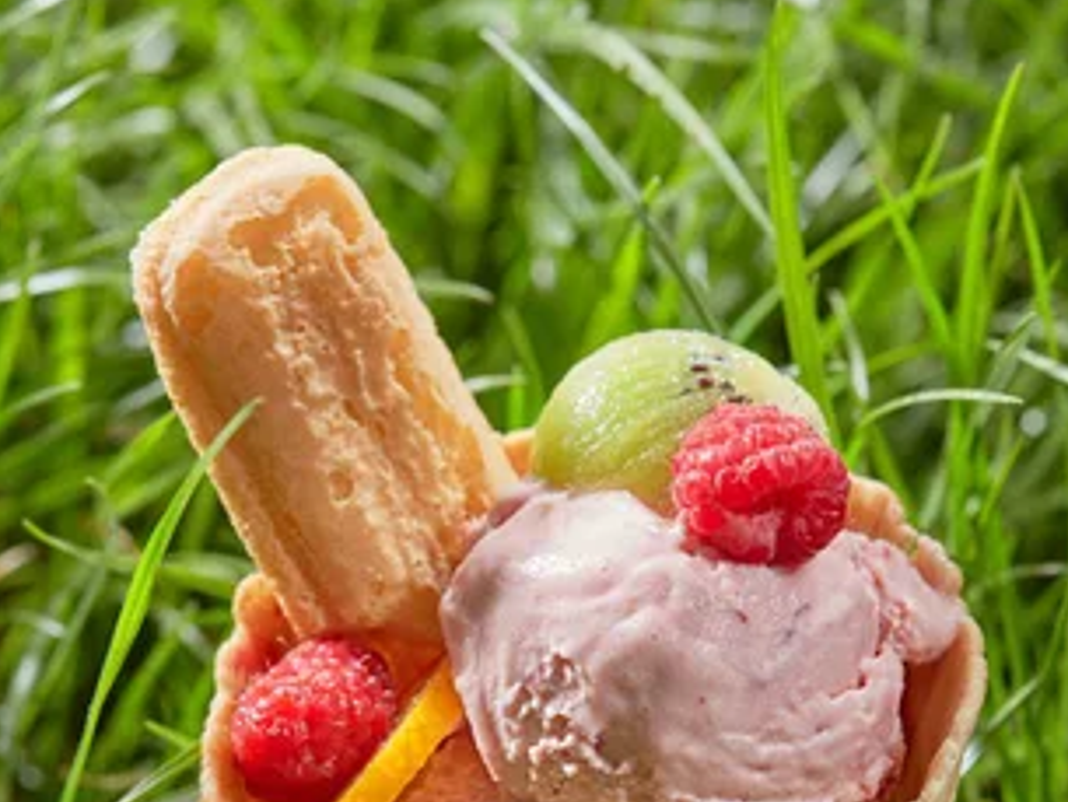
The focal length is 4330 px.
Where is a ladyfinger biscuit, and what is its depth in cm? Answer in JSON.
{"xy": [316, 390], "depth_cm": 53.4}
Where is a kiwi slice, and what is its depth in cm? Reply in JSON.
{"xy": [649, 408], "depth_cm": 53.7}
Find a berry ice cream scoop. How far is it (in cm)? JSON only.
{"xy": [695, 635], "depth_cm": 51.5}
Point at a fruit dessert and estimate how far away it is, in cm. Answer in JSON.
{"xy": [548, 793], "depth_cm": 52.7}
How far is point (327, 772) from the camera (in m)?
0.54
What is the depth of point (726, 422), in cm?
52.4
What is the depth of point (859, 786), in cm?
52.5
